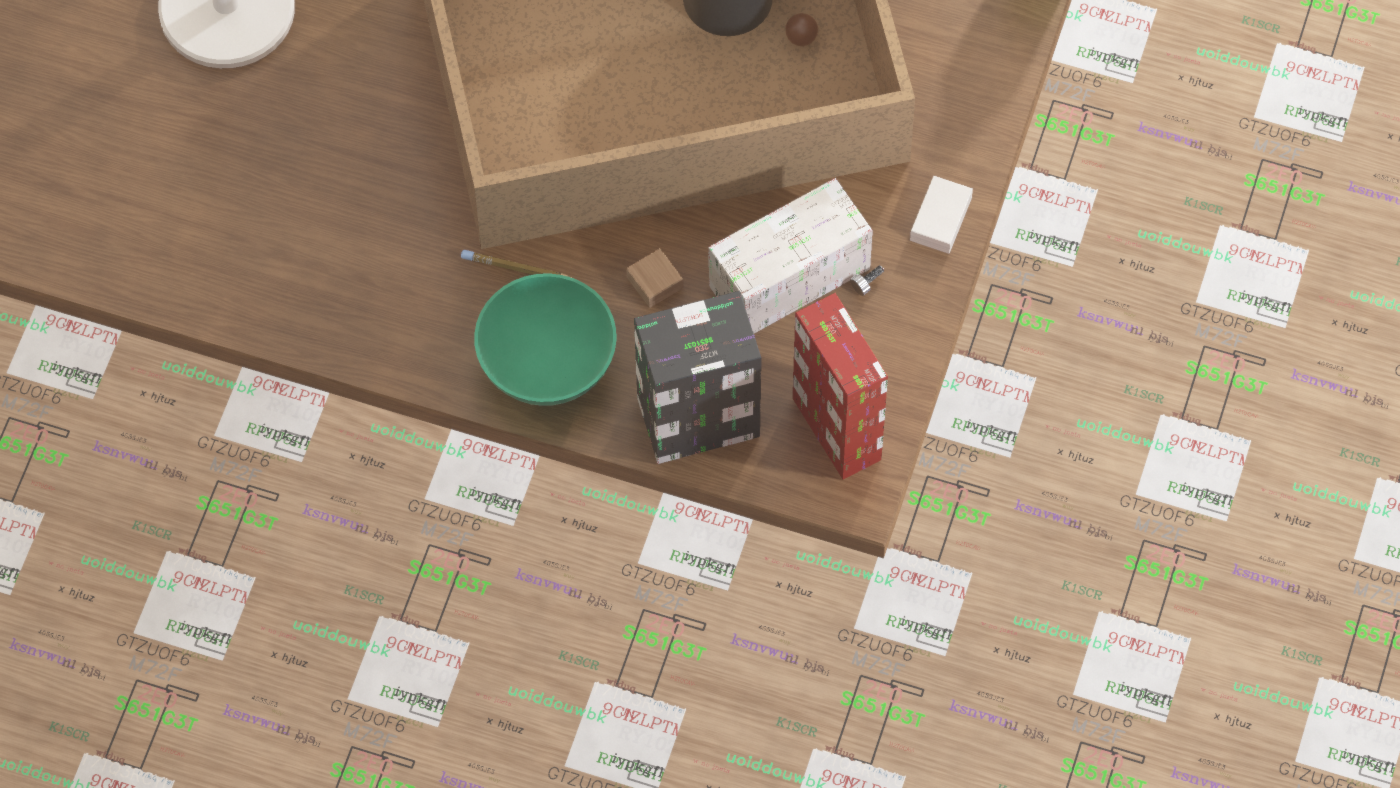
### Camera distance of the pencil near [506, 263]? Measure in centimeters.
409 centimeters

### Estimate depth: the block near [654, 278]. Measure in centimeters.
407 centimeters

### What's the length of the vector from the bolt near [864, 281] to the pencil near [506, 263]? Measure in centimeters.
32 centimeters

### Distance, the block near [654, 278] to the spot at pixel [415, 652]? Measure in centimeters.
88 centimeters

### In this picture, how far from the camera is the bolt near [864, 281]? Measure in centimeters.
407 centimeters

